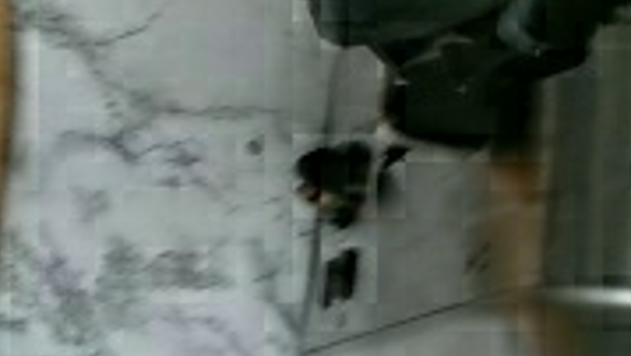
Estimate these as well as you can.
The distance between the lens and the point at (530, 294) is 24.7 centimeters.
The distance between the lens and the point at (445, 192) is 28.8 centimeters.
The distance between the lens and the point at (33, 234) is 36.8 centimeters.
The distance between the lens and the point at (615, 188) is 24.4 centimeters.
